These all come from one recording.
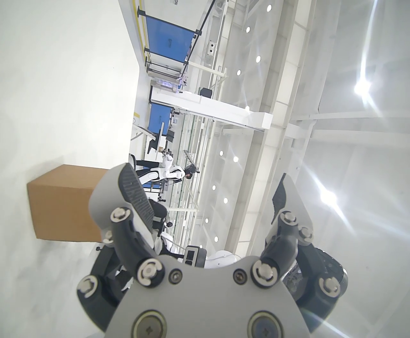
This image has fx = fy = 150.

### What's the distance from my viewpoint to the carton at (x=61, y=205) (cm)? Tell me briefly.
The carton at (x=61, y=205) sits about 16 cm away.

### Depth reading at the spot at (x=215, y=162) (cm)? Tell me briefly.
677 cm from the camera.

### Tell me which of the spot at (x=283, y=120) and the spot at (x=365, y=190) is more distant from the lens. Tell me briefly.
Farther: the spot at (x=283, y=120)

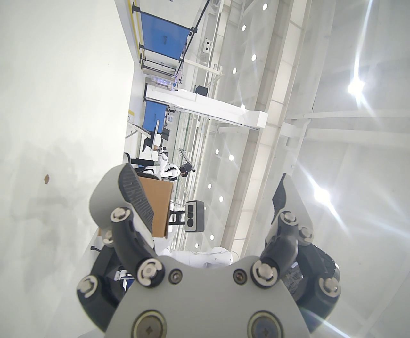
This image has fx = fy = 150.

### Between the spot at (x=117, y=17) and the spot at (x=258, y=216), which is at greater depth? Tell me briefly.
the spot at (x=258, y=216)

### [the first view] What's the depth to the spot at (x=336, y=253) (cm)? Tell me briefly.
The spot at (x=336, y=253) sits about 369 cm away.

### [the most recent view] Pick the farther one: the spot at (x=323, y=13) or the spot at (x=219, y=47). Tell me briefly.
The farther one is the spot at (x=219, y=47).

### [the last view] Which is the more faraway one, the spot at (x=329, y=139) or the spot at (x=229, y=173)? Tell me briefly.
The spot at (x=229, y=173), by depth.

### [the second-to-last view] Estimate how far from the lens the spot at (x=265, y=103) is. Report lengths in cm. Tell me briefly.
It's about 497 cm away.

